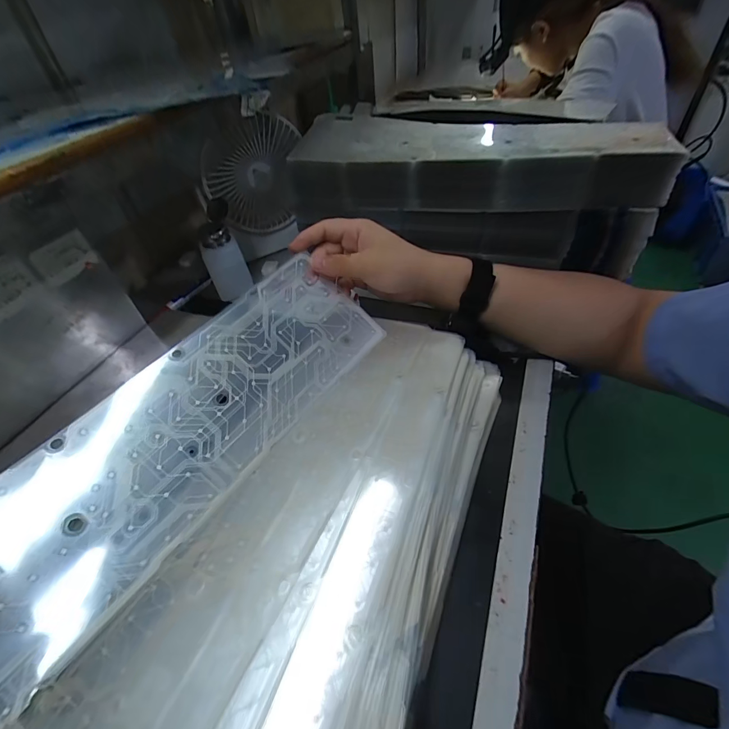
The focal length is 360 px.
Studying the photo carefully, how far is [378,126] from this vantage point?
1.642ft

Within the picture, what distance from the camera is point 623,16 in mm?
882

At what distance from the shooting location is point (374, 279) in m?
0.367

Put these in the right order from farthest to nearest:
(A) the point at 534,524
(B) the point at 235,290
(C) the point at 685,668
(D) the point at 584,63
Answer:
(D) the point at 584,63 → (B) the point at 235,290 → (C) the point at 685,668 → (A) the point at 534,524

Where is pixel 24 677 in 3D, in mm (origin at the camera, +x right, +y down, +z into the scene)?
(-197, 182, 212)

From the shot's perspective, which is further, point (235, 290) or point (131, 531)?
point (235, 290)

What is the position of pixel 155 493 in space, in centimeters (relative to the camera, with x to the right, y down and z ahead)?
(-15.4, 9.5, 26.9)

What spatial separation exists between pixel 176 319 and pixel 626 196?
56.1 cm

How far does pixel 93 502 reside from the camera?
0.840 feet

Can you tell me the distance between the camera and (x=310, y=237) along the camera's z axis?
362 millimetres

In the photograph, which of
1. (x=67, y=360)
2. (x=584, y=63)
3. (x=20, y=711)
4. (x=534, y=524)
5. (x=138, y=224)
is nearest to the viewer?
(x=20, y=711)

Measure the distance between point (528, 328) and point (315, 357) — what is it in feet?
0.733

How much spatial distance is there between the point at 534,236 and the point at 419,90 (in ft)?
4.604

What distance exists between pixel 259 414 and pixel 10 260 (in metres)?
0.287

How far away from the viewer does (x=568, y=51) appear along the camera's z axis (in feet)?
3.684

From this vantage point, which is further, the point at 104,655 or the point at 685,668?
the point at 685,668

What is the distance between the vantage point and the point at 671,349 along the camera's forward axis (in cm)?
31.8

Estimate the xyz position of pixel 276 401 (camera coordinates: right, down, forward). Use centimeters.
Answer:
(-7.8, 3.3, 32.2)

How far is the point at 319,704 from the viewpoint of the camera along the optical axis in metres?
0.196

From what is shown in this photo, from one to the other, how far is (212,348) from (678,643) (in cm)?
52.4

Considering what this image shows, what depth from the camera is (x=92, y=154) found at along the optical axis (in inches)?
10.82

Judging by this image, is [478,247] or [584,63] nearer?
[478,247]

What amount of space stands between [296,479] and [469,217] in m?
0.368
